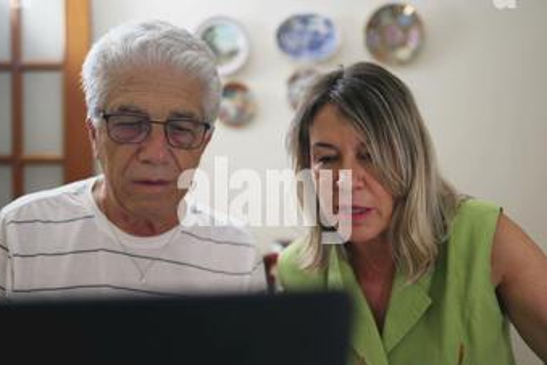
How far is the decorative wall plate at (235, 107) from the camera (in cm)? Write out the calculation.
Opposite edges: (238, 81), (238, 128)
True size ≈ 12.8 cm
Apparent size = 128 − 81 = 47 px
Focal length ≈ 630 px
Distance = focal length × true size / apparent size = 630 × 12.8 / 47 = 171.6 cm
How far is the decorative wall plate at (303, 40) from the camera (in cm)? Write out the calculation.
Opposite edges: (274, 38), (339, 38)
True size ≈ 17.5 cm
Apparent size = 339 − 274 = 65 px
Distance = focal length × true size / apparent size = 630 × 17.5 / 65 = 169.6 cm
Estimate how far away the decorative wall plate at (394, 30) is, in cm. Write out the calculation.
Opposite edges: (394, 2), (394, 65)
True size ≈ 15.9 cm
Apparent size = 65 − 2 = 63 px
Distance = focal length × true size / apparent size = 630 × 15.9 / 63 = 159.0 cm
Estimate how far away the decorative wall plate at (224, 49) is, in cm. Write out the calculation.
Opposite edges: (212, 16), (241, 69)
True size ≈ 16.4 cm
Apparent size = √((241 − 212)² + (69 − 16)²) = 60 px
Distance = focal length × true size / apparent size = 630 × 16.4 / 60 = 172.2 cm
